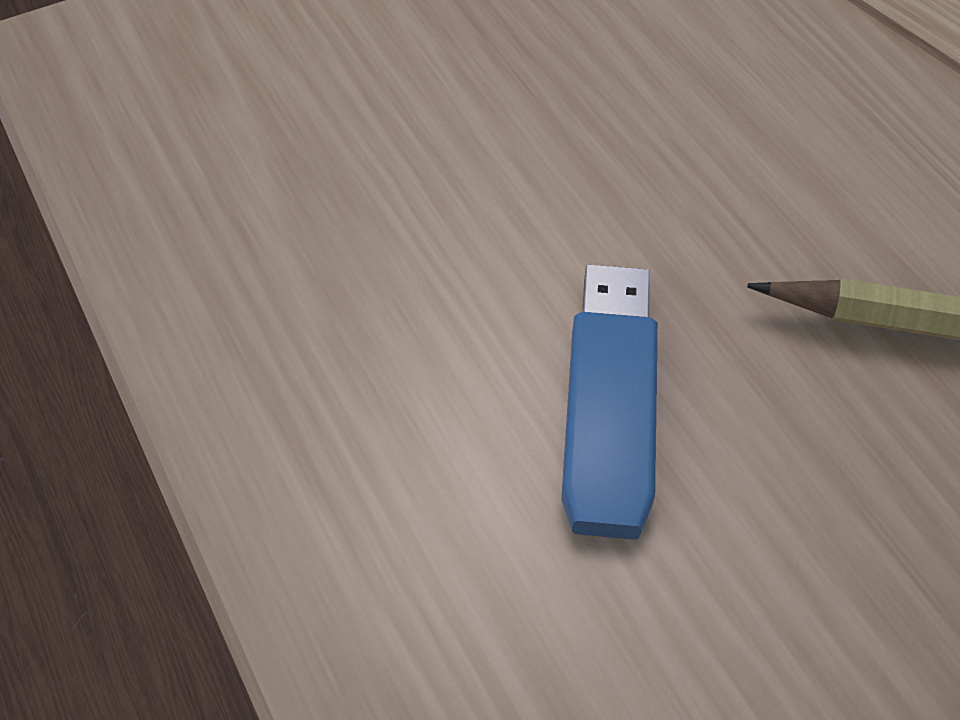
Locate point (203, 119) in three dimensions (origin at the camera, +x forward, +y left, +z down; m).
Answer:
(0.247, 0.059, -0.051)

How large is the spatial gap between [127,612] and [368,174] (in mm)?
704

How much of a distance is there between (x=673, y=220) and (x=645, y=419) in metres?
0.052

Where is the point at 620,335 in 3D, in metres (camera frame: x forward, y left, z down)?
(0.208, -0.025, -0.004)

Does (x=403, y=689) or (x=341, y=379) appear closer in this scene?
(x=403, y=689)

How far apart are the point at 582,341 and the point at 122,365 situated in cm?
8.4

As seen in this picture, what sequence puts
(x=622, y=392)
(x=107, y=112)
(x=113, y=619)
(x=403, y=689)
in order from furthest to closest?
1. (x=113, y=619)
2. (x=107, y=112)
3. (x=622, y=392)
4. (x=403, y=689)

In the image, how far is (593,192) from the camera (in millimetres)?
236

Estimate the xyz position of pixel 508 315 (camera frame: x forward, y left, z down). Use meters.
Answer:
(0.219, -0.005, -0.008)

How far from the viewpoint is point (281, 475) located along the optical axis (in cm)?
20.0

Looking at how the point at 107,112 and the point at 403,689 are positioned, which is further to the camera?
the point at 107,112

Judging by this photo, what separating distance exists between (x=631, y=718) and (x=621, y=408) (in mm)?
51

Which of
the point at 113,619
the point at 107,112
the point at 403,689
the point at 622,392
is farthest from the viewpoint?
the point at 113,619

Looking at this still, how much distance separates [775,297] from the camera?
0.703ft

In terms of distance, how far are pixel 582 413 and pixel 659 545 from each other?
1.01 inches

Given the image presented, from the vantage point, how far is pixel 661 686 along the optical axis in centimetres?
18.0

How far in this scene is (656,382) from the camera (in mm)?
203

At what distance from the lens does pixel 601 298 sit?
214 mm

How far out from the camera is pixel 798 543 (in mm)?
193

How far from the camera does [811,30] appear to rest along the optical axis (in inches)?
10.40

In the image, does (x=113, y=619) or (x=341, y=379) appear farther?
(x=113, y=619)

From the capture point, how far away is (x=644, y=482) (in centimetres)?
19.2
